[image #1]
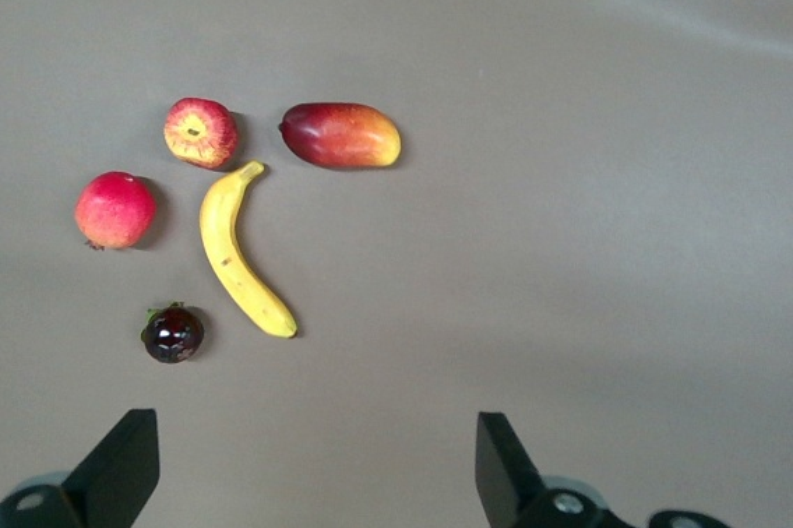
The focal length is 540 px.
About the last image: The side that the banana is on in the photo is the left.
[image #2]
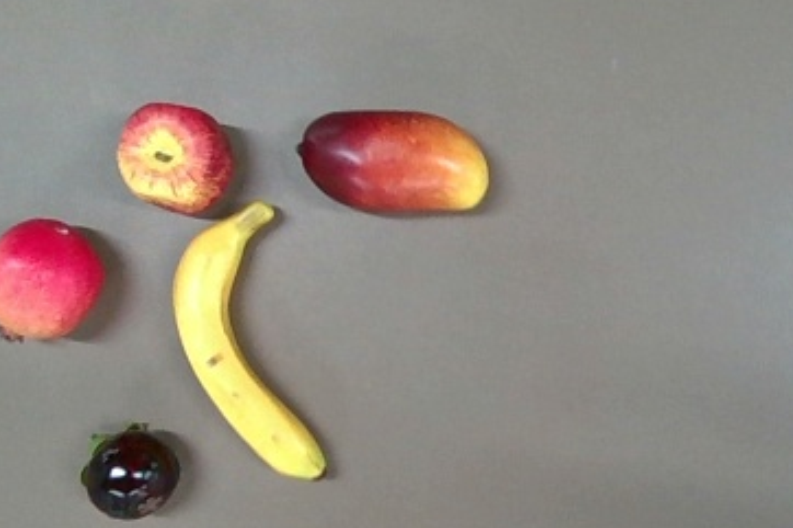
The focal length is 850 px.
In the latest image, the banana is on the left.
